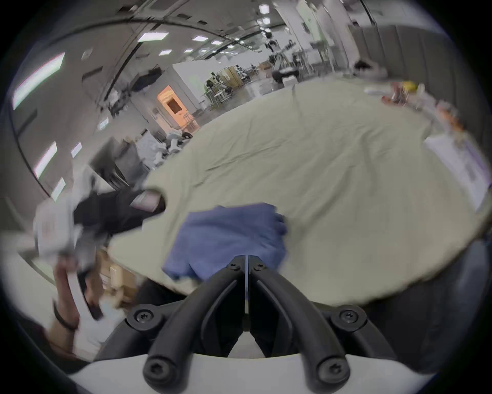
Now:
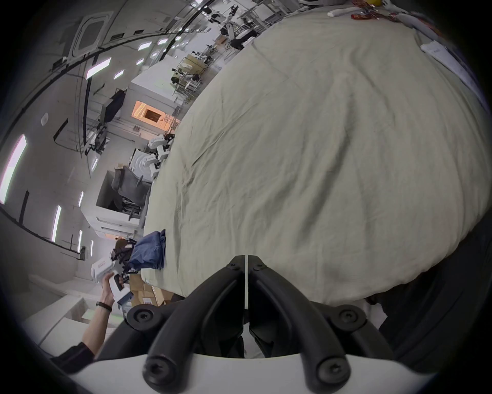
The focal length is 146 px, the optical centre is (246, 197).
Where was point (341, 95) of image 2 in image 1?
[343, 164]
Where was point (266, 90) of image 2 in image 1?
[290, 137]
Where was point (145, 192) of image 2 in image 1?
[140, 174]
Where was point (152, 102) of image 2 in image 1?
[180, 94]
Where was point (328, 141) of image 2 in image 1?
[322, 194]
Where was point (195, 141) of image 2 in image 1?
[214, 151]
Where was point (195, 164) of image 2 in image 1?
[208, 172]
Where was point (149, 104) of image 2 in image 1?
[177, 94]
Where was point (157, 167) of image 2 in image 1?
[163, 157]
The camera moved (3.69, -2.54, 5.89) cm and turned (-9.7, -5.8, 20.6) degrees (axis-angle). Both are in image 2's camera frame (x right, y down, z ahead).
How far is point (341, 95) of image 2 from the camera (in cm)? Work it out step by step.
Same point in image 1: (343, 164)
Lens distortion: too large to triangulate
Depth by eye ≈ 14.1 cm
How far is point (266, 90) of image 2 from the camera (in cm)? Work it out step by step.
Same point in image 1: (290, 137)
Lens distortion: too large to triangulate
Depth by eye ≈ 26.7 cm
